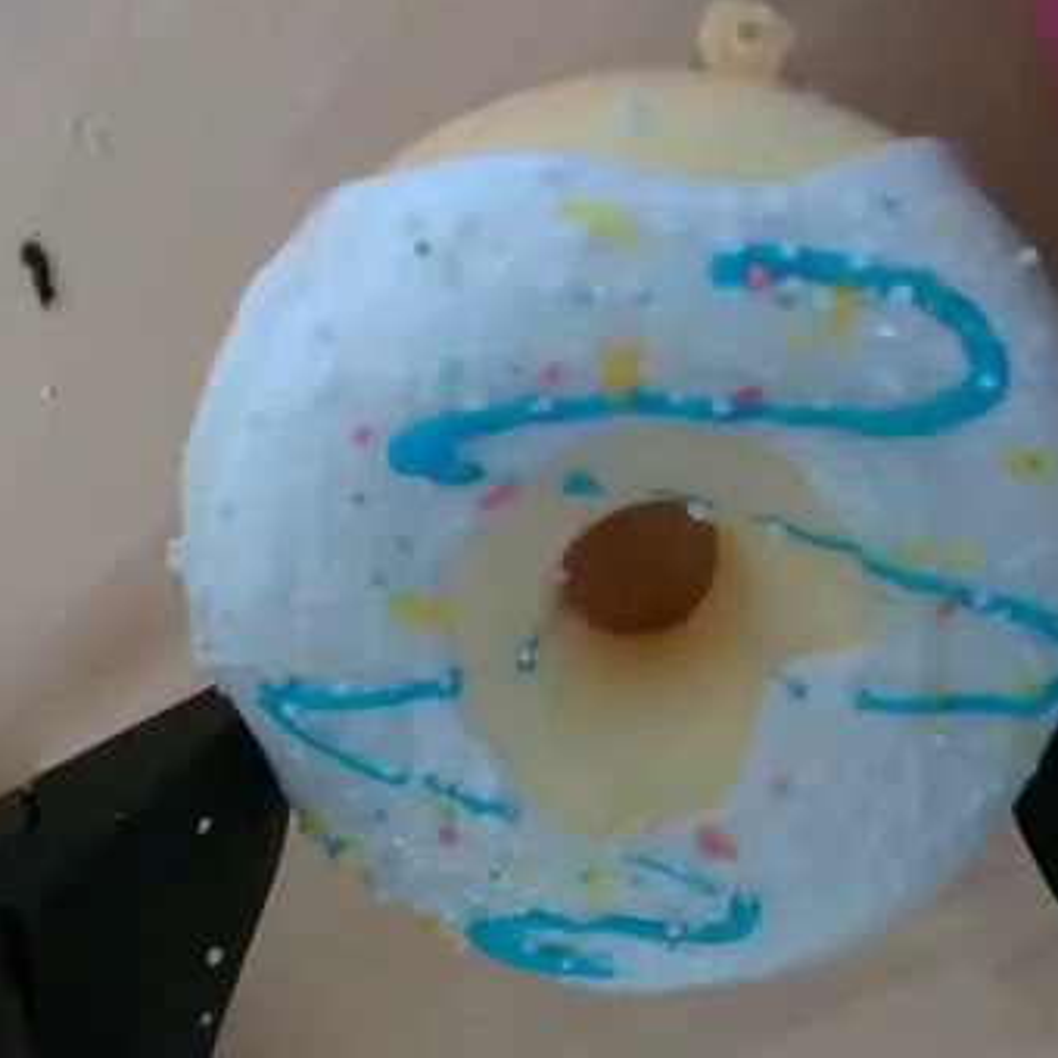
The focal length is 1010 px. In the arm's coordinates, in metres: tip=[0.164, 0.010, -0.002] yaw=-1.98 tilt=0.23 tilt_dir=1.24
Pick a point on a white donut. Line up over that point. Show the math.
White donut: at (648, 546)
Spot straight below the gripper: (640, 684)
Gap right in the picture ≈ 0.001 m
Gap up in the picture ≈ 0.020 m
Picture right, in the arm's axes = (cos(yaw), sin(yaw)) = (cos(-1.98), sin(-1.98)) = (-0.398, -0.917)
Picture up, in the arm's axes = (-sin(yaw), cos(yaw)) = (0.917, -0.398)
Move = gap right × picture right + gap up × picture up = 0.001 × (-0.398, -0.917) + 0.020 × (0.917, -0.398) = (0.018, -0.009) m
Target = tip + move = (0.164, 0.010) + (0.018, -0.009) = (0.182, 0.001) m
Distance to move = √(0.018² + (-0.009)²) = 0.02012 m
Lined up to begin with (within 0.02 m)? 0.02012 ≥ 0.02, so no
